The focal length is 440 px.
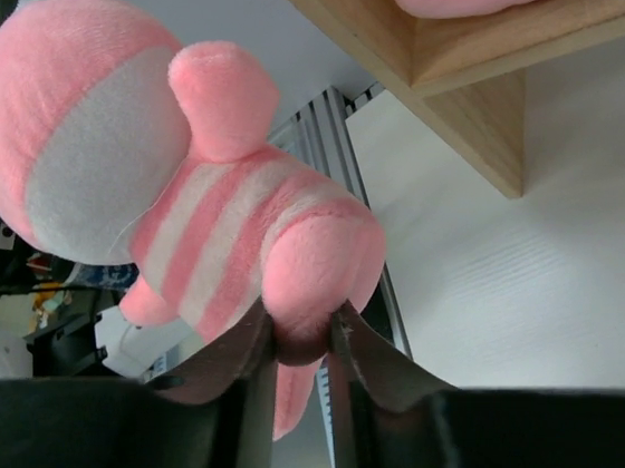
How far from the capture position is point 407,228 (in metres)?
0.516

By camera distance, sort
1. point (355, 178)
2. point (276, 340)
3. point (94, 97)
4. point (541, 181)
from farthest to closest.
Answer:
point (355, 178) → point (541, 181) → point (94, 97) → point (276, 340)

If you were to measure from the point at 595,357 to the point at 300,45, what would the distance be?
0.520 metres

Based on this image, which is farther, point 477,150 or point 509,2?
point 477,150

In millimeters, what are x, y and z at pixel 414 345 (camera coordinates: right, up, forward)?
(110, -121, 469)

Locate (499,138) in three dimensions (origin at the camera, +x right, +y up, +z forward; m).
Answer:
(0.171, 0.087, 0.398)

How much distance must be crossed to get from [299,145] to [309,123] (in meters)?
0.039

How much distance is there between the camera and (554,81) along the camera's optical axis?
44.2 centimetres

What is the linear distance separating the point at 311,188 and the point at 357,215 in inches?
0.71

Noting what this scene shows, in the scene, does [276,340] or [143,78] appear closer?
[276,340]

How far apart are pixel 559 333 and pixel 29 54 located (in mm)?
413

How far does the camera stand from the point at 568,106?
0.425m

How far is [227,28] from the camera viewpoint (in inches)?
22.87

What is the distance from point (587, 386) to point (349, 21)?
0.335 m

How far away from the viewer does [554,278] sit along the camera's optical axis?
39.1cm

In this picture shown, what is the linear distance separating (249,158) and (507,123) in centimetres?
35.0

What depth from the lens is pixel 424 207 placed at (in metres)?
0.508

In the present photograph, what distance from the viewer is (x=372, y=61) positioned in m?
0.265

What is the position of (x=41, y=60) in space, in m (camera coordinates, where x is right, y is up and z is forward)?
(-0.082, 0.052, 0.131)

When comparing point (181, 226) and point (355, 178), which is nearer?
point (181, 226)

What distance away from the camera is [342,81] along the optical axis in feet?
2.251

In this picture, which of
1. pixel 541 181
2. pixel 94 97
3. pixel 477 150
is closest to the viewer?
pixel 94 97

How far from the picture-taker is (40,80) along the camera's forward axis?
13.1cm
